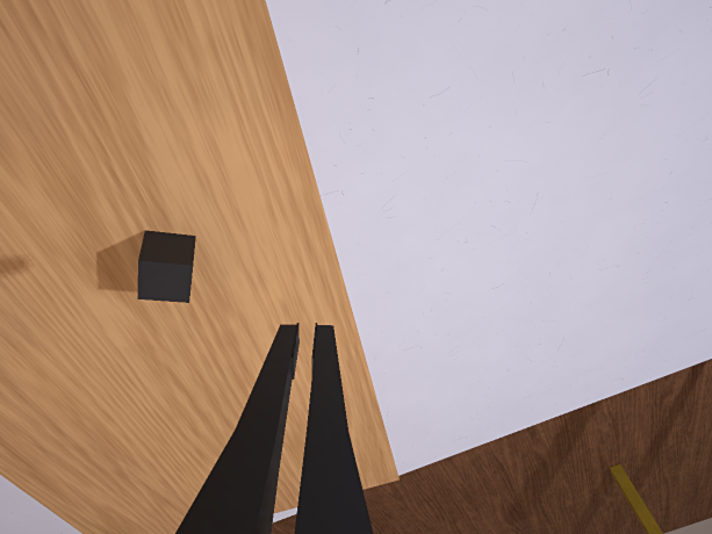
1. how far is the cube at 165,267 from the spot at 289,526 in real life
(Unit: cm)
That's roughly 273.1 cm.
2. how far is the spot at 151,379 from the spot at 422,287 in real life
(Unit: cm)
That's roughly 20.4 cm.
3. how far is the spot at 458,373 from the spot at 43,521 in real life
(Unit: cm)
That's roughly 39.6 cm.
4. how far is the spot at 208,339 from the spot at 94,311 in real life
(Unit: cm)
That's roughly 7.3 cm.
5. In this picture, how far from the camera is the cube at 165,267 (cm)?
27.1 cm, roughly.
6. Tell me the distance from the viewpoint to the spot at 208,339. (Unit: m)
I'd estimate 0.349 m.
